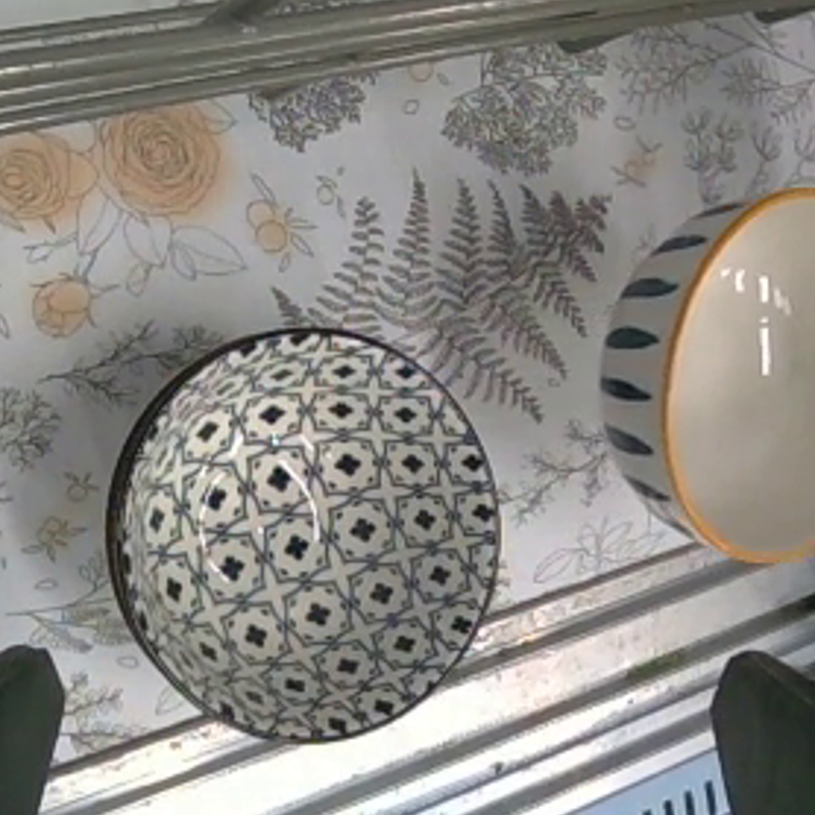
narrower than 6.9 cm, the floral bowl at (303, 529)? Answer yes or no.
no
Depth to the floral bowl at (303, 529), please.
35.2 cm
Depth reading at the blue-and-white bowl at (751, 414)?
36.0 cm
